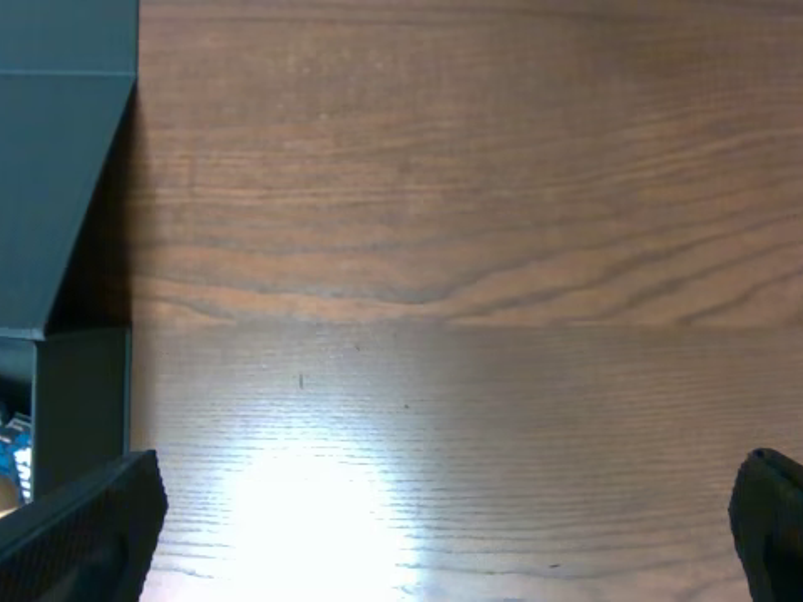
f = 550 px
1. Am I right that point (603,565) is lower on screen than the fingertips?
yes
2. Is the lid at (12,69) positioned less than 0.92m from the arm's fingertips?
yes
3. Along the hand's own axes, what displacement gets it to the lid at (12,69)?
0.276m to the left, 0.062m up, 0.320m forward
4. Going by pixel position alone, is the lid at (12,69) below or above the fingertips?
above
